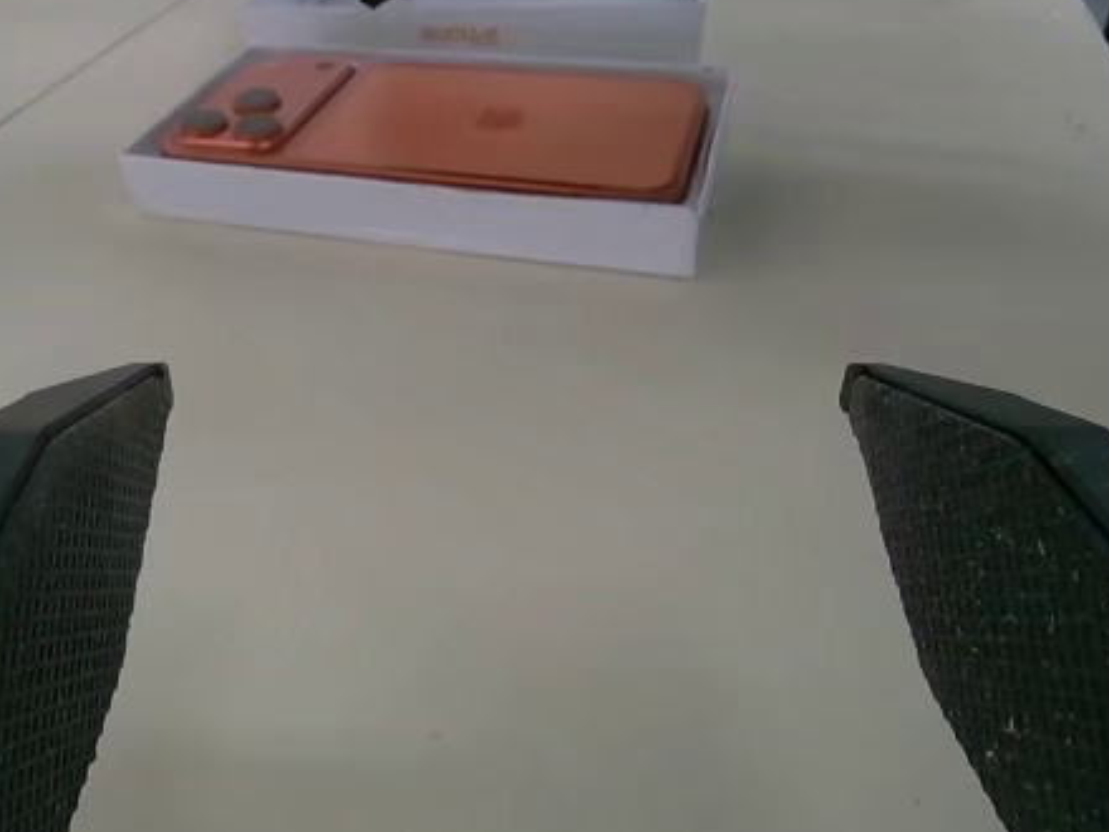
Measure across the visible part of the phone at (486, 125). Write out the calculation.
Actual size ~ 16.0 cm
Edges: (190, 105), (700, 140)
Size in pixels = sqrt((700 - 190)**2 + (140 - 105)**2) = 511 px
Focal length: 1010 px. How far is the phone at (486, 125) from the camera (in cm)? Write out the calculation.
Depth = focal length * actual size / size in pixels = 1010 * 16.0 / 511 = 31.6 cm
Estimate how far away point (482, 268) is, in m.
0.27
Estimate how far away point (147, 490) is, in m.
0.10
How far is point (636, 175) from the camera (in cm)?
26.3
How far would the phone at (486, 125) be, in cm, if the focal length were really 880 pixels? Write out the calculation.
Depth = focal length * actual size / size in pixels = 880 * 16.0 / 511 = 27.6 cm
